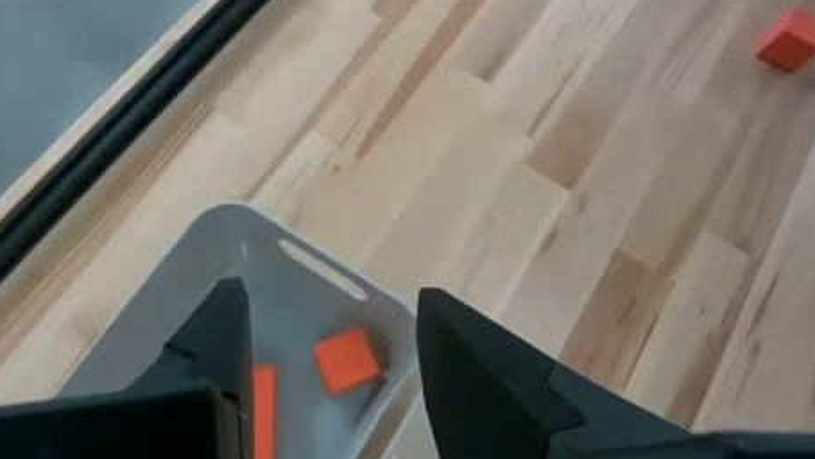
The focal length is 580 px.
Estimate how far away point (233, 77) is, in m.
0.440
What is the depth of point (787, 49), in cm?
44.8
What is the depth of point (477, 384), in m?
0.076
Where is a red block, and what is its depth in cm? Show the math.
Location: (799, 34)
Opposite edges: (777, 23), (812, 58)
Apparent size = √((812 - 777)² + (58 - 23)²) = 49 px
Real size ≈ 3.8 cm
Depth = focal length × real size / apparent size = 580 × 3.8 / 49 = 45.0 cm
